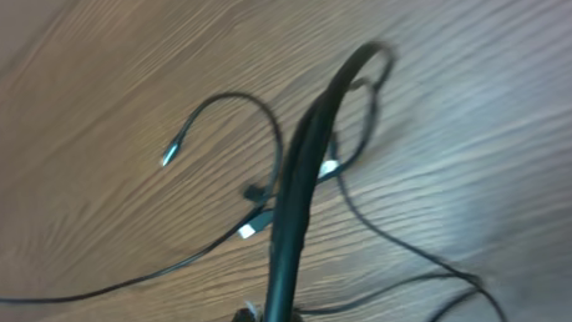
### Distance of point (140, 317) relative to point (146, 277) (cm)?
5.4

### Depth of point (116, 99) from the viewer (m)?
0.502

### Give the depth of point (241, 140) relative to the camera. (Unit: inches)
16.6

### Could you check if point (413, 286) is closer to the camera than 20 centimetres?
nope

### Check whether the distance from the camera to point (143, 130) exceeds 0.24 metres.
yep

